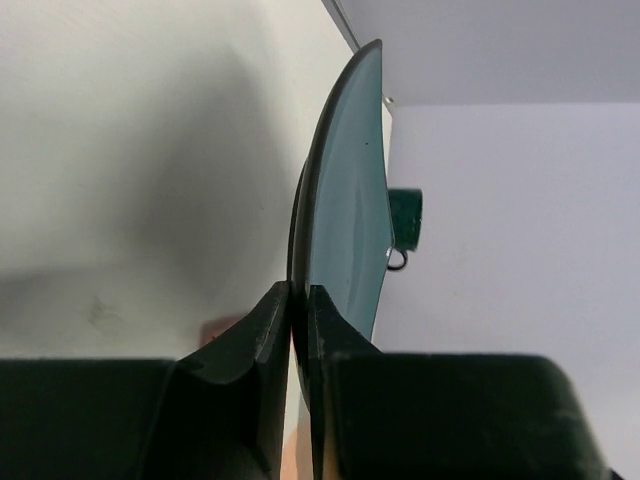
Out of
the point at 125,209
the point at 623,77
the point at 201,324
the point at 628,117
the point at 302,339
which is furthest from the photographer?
the point at 628,117

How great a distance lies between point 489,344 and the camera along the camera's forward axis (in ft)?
2.434

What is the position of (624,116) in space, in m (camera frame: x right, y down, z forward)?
(0.522, -0.220, 0.653)

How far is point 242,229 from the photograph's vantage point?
27.8 cm

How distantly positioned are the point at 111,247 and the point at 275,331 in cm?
11.1

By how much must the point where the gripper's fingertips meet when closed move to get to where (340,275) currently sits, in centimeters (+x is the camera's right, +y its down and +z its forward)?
(1.8, -0.2, 5.4)

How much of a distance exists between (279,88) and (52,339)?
0.788 feet

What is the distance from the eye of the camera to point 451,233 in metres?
0.754

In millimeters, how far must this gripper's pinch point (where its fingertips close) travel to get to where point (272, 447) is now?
57

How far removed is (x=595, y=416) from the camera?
0.691m

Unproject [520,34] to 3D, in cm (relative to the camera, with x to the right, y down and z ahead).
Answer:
(26.0, -26.9, 49.0)

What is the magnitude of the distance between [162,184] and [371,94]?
117mm

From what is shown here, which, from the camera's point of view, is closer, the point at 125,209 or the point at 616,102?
the point at 125,209

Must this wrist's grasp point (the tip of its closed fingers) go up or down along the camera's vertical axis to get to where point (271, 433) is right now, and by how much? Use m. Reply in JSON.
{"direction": "down", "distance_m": 0.035}

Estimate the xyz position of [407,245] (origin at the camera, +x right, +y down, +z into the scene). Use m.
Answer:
(0.126, -0.001, 0.538)

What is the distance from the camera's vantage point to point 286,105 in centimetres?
32.6

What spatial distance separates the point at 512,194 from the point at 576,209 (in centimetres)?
10.8

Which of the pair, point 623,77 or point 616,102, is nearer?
point 623,77

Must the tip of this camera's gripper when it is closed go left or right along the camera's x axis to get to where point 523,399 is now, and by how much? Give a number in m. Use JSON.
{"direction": "right", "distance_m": 0.023}

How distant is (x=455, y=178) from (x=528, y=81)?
198 millimetres

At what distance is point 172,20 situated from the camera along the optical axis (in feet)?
0.635

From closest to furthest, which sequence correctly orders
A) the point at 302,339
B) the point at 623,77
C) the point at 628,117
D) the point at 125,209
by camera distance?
the point at 302,339
the point at 125,209
the point at 623,77
the point at 628,117

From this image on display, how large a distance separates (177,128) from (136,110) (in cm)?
2.9

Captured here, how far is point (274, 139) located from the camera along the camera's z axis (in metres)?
0.310

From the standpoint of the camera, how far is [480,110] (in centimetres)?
72.6

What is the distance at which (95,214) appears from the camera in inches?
6.43

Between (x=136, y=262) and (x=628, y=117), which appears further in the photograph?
(x=628, y=117)
